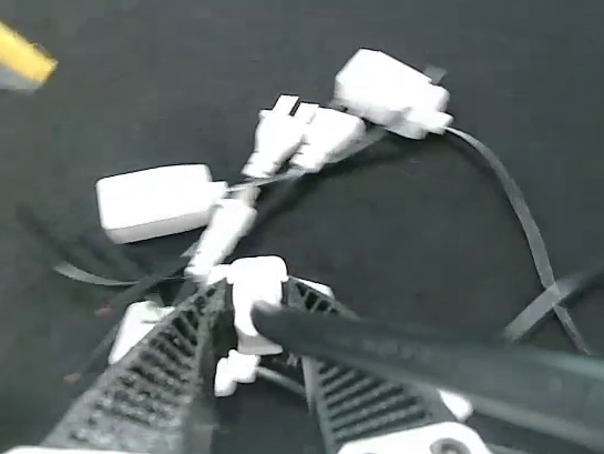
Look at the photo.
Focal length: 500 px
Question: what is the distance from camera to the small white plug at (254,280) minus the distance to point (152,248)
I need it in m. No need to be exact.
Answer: -0.12 metres

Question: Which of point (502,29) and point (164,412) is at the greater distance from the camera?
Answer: point (502,29)

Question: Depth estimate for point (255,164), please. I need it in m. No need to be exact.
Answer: 0.27 metres

